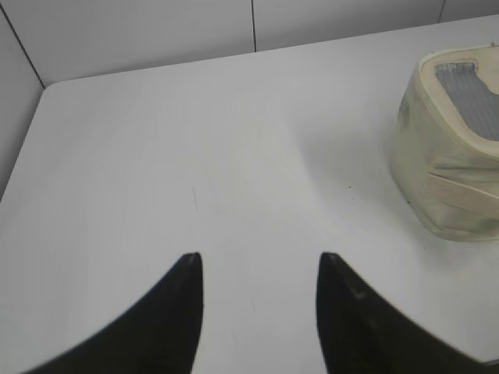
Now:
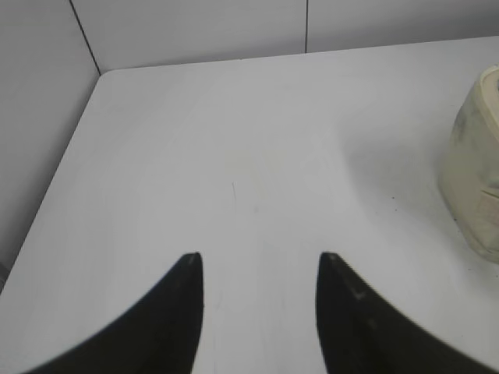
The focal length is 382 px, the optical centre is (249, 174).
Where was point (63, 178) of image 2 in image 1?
[12, 199]
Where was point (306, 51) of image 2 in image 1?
[255, 49]
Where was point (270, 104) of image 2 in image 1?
[224, 105]
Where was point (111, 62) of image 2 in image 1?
[53, 73]
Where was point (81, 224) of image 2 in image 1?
[36, 246]
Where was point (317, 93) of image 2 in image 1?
[269, 91]
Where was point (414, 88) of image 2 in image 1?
[361, 79]
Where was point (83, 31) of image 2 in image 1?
[21, 44]
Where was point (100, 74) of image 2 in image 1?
[43, 87]
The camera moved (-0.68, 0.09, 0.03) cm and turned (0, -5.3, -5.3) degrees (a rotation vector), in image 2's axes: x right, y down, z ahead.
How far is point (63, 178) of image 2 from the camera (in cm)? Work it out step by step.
Match in image 1: (12, 199)
Lens distortion: small
Without the rotation = (12, 199) rotated by (0, 5.3, 5.3) degrees = (57, 178)
Parallax in x = 57 − 63 = -6 px, too small to triangulate
Estimated depth ≈ 51.9 cm
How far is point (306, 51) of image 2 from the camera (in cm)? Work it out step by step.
Match in image 1: (255, 49)
Lens distortion: small
Without the rotation = (255, 49) rotated by (0, 5.3, 5.3) degrees = (302, 51)
Parallax in x = 302 − 306 = -4 px, too small to triangulate
Estimated depth ≈ 73.0 cm
